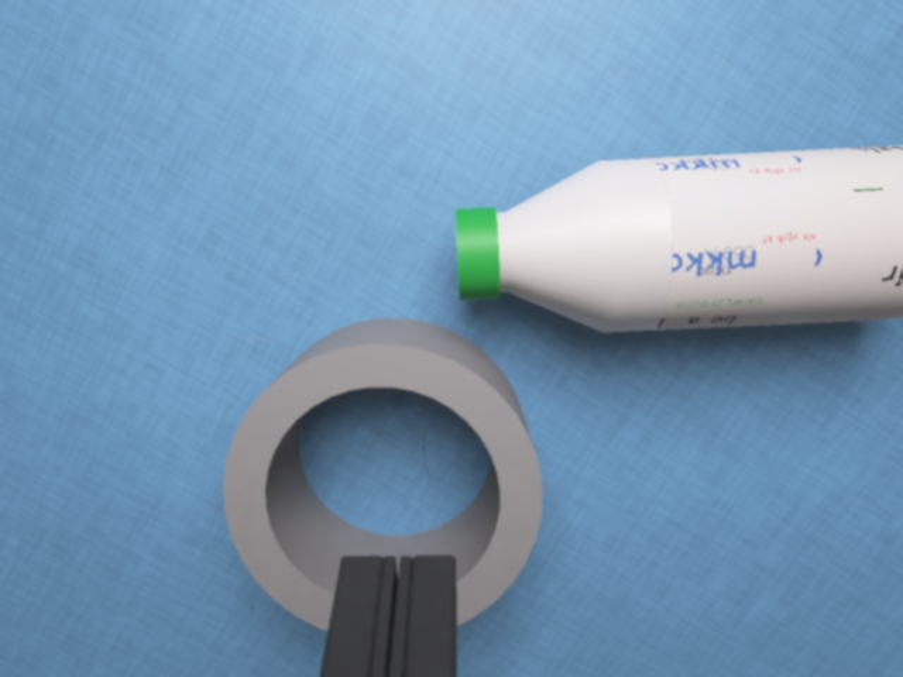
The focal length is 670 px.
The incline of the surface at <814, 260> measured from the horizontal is 10 deg.
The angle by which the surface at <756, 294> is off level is 30 deg.
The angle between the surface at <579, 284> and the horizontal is 34 deg.
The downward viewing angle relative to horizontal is 78 deg.
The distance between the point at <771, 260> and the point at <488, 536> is 12 centimetres.
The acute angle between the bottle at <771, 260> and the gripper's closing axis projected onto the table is 2 deg.
